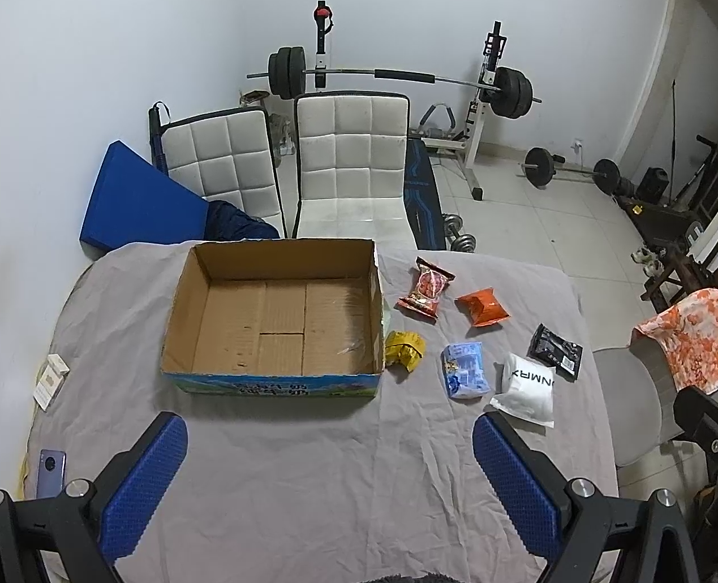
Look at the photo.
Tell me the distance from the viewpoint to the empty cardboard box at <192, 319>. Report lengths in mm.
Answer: 562 mm
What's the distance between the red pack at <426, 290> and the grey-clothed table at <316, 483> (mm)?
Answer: 389 mm
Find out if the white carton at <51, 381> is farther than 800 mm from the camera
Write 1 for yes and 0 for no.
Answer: 0
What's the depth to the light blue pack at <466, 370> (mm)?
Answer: 556 mm
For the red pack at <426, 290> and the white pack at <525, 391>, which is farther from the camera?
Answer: The red pack
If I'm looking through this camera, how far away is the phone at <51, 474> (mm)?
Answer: 375 mm
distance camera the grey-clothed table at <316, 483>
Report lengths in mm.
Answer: 453 mm
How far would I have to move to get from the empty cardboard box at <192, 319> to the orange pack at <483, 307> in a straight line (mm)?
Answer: 528 mm
